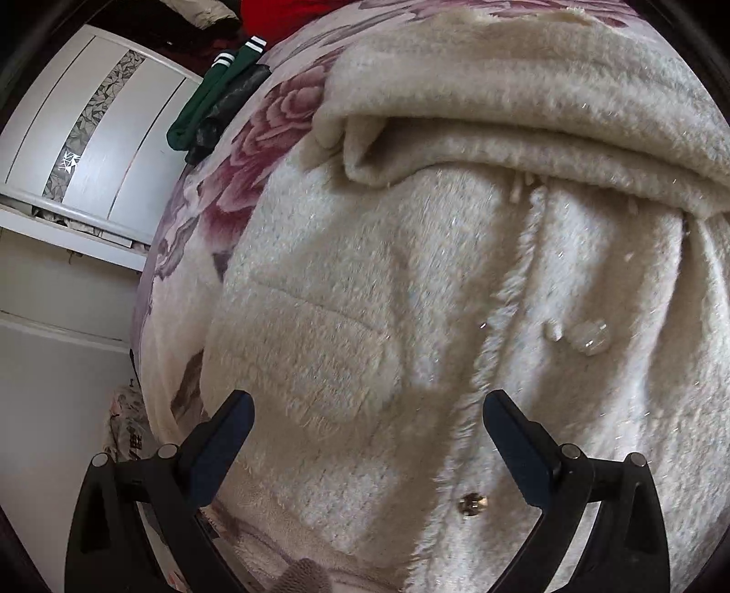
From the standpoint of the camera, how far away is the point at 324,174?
0.689ft

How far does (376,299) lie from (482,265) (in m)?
0.06

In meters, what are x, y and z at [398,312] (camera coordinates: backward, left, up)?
(-0.147, -0.017, -0.001)

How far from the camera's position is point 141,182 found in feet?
3.12

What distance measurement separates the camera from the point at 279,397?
0.575ft

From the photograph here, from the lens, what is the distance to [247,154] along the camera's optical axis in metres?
0.34

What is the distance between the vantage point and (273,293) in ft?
0.64

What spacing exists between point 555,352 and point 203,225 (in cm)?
44.2

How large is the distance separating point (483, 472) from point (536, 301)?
0.09 meters

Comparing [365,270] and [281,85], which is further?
[281,85]

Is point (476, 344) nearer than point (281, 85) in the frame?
Yes

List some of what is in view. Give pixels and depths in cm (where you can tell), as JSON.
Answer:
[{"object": "gold button", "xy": [472, 503], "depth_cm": 10.9}, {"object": "thick roll", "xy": [525, 105]}, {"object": "white wardrobe", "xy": [82, 137]}, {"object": "pink floral blanket", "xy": [256, 137], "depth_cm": 34.9}, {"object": "clear bead ornament", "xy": [591, 339]}, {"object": "cream fluffy coat", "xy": [411, 274], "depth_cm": 14.6}]

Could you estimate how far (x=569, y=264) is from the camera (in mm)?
111

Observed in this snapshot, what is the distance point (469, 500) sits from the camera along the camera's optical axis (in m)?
0.11

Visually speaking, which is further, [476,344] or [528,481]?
[476,344]

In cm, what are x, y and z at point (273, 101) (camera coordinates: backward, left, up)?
(-36.7, 16.0, 36.4)

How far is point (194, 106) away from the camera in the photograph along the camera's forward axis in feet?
1.48

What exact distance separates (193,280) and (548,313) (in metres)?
0.40
